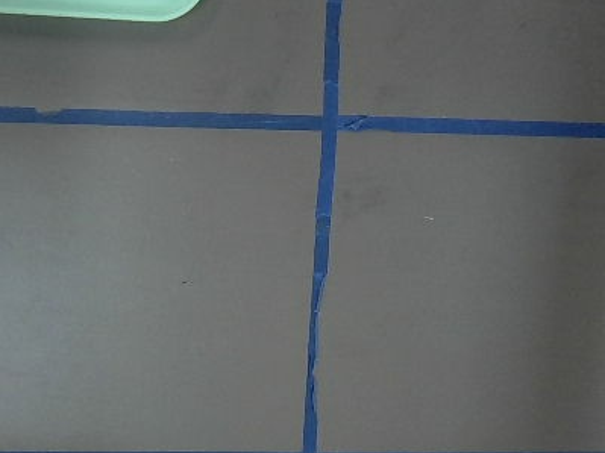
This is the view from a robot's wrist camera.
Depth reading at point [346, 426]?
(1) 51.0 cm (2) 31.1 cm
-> (1) 51.0 cm
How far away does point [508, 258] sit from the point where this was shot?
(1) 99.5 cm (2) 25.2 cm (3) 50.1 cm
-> (3) 50.1 cm
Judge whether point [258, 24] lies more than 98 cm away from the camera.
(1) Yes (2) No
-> (2) No
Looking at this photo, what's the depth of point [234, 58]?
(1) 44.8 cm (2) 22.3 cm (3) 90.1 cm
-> (1) 44.8 cm
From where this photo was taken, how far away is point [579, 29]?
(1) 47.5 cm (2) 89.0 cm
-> (1) 47.5 cm
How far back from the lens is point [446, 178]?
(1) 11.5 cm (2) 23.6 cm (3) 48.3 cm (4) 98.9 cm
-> (3) 48.3 cm
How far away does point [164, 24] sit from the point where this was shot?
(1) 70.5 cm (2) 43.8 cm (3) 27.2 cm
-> (2) 43.8 cm
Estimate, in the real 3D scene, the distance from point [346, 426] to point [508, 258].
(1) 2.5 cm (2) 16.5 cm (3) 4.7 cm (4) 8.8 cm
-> (2) 16.5 cm
